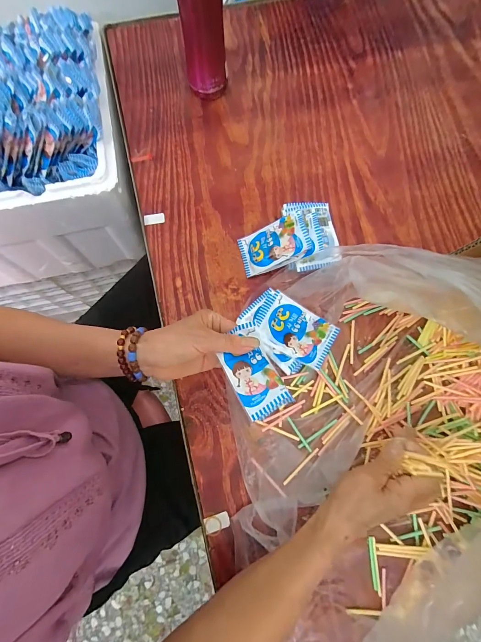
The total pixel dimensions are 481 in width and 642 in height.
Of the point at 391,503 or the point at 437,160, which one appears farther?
the point at 437,160

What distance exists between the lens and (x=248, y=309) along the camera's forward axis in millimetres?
418

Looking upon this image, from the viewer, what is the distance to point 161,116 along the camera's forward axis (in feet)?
1.701

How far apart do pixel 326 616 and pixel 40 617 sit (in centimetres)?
30.5

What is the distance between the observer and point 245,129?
513mm

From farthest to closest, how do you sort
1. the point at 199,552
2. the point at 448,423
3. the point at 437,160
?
the point at 199,552
the point at 437,160
the point at 448,423

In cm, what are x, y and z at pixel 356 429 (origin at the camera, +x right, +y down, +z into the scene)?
(15.3, 14.3, 38.5)

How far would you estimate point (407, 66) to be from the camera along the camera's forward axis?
54.9 cm

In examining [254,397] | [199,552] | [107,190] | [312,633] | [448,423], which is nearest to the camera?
[254,397]

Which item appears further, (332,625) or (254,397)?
(332,625)

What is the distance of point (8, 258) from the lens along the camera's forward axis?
55.9cm

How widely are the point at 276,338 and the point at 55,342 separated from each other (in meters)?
0.260

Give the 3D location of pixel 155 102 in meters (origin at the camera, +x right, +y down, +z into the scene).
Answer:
(-0.152, -0.391, 0.524)

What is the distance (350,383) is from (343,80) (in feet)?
1.816

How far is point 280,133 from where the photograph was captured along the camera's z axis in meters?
0.507

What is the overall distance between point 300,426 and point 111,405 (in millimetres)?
270

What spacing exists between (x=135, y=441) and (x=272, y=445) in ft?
0.642

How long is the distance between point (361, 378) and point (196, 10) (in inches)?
21.63

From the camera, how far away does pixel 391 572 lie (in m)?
0.348

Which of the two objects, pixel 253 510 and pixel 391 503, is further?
pixel 253 510

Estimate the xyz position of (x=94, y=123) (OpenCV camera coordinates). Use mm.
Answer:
(-235, -318, 471)

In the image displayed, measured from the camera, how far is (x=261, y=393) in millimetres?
289

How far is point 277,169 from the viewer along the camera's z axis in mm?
493
